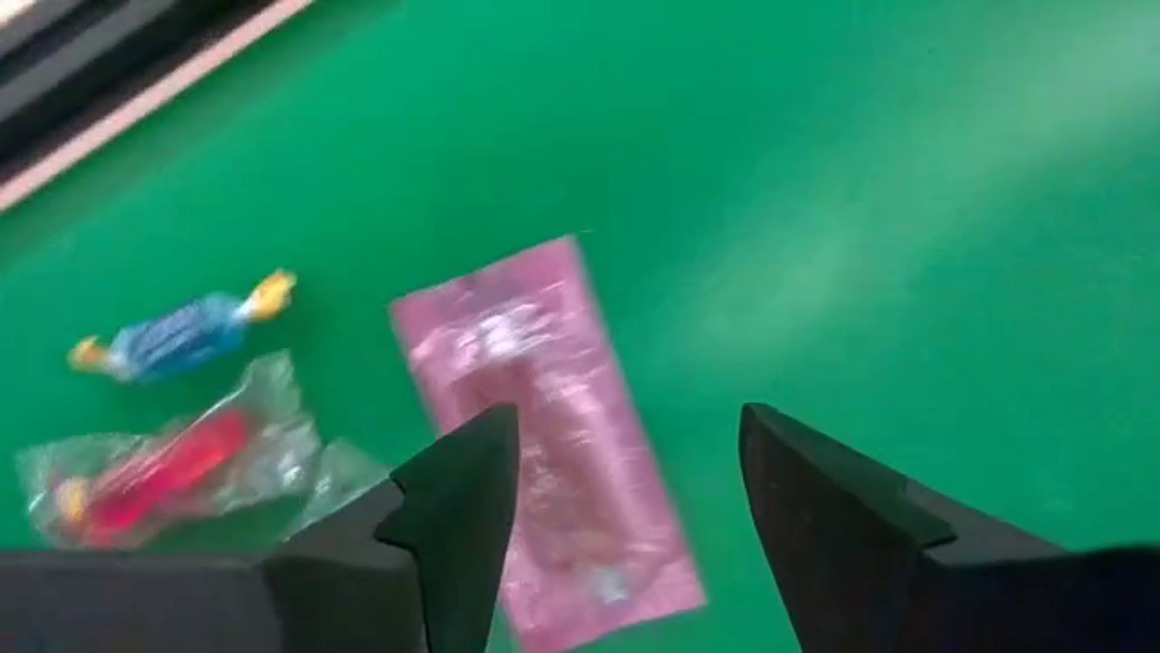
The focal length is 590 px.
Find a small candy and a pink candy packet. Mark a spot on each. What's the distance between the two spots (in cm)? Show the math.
Small candy: at (171, 343), depth: about 15.7 cm
Pink candy packet: at (501, 329), depth: about 16.6 cm
Difference in the image plane: about 8.8 cm
Depth difference = 16.6 - 15.7 = 0.9 cm
Total distance = sqrt(difference in the image plane^2 + depth difference^2) = sqrt(8.8^2 + 0.9^2) = 8.8 cm
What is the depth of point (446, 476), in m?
0.074
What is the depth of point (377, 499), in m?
0.068
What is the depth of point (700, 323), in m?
0.170
